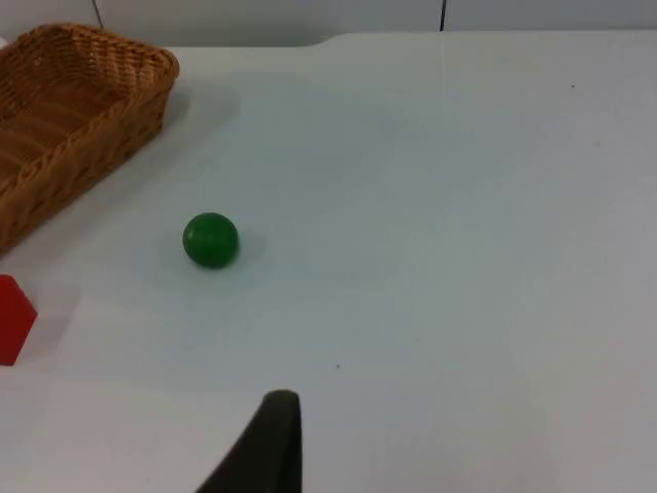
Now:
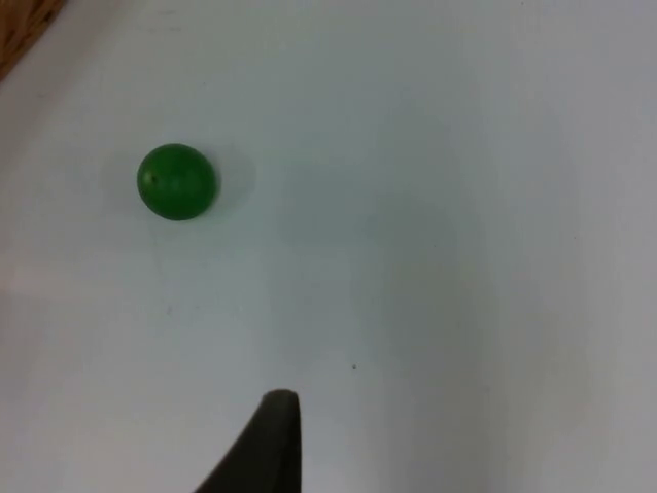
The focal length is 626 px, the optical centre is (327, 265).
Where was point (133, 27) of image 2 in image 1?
[186, 164]
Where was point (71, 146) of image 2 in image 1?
[133, 230]
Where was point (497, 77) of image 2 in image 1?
[440, 191]
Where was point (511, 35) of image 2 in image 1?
[447, 168]
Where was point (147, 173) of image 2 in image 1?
[191, 230]
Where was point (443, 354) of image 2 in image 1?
[408, 358]
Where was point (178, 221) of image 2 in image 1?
[207, 274]
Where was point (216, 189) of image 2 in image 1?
[238, 250]
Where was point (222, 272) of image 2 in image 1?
[238, 306]
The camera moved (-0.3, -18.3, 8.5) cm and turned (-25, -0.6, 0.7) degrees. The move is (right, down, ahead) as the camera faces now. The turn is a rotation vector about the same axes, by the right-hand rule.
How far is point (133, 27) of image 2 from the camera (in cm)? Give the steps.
In image 1: (186, 164)
Lens distortion: small
Without the rotation = (186, 164) rotated by (25, 0.6, -0.7) degrees = (163, -157)
Disparity in y = -157 - 27 = -184 px
Pixels from centre = -157 - 265 = -422 px
Depth = (focal length * move down - pixels from centre * move ahead) / disparity = (626 * (-18.3) - (-422) * 8.5) / (-184) = (-11455.8 - (-3587)) / (-184) = -7868.8 / (-184) = 42.8 cm
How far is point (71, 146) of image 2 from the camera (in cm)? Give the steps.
In image 1: (133, 230)
Lens distortion: small
Without the rotation = (133, 230) rotated by (25, 0.6, -0.7) degrees = (113, -67)
Disparity in y = -67 - 146 = -213 px
Pixels from centre = -67 - 265 = -332 px
Depth = (focal length * move down - pixels from centre * move ahead) / disparity = (626 * (-18.3) - (-332) * 8.5) / (-213) = (-11455.8 - (-2822)) / (-213) = -8633.8 / (-213) = 40.5 cm
